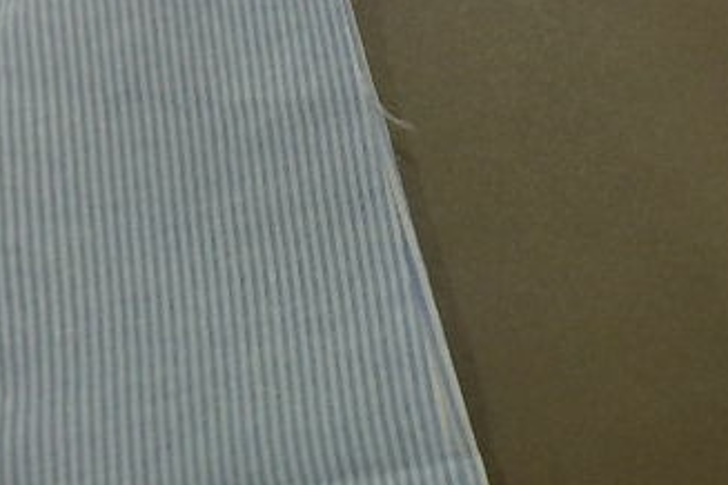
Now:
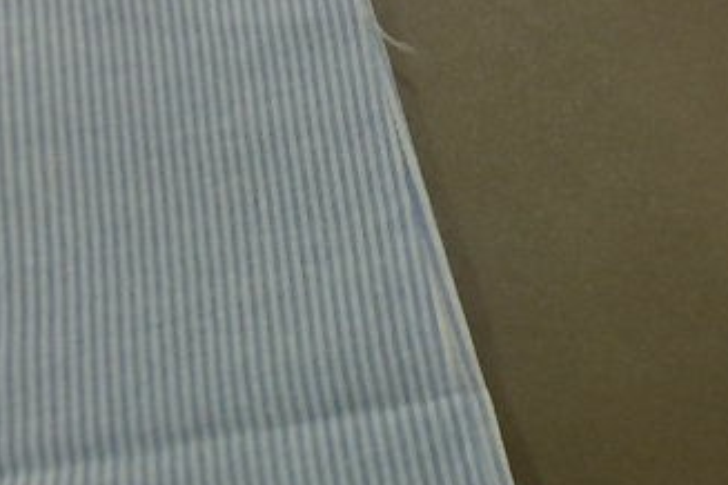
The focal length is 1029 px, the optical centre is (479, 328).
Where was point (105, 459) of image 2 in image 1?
out of view
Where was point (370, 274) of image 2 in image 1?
[371, 342]
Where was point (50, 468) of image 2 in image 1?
out of view
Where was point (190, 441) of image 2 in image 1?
out of view
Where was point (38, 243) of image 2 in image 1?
[65, 315]
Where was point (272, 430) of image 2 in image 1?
out of view
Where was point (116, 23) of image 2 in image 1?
[134, 100]
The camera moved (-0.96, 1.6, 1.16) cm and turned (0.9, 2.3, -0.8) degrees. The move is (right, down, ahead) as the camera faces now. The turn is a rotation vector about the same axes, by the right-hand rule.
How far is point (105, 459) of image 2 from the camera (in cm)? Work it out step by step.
Match in image 1: out of view, so can't triangulate
Depth by eye ≈ 18.2 cm
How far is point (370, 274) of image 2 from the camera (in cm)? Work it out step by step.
Match in image 1: (371, 342)
Lens distortion: small
With the camera's turn undone = (371, 342) rotated by (-0.9, -2.3, 0.8) degrees = (329, 356)
Disparity in y = 356 - 274 = 82 px
Pixels from centre = 356 - 328 = 28 px
Depth = (focal length · move down - pixels from centre · move ahead) / disparity = (1029 · 1.6 - 28 · 1.16) / 82 = (1646.4 - 32.48) / 82 = 1613.92 / 82 = 19.7 cm
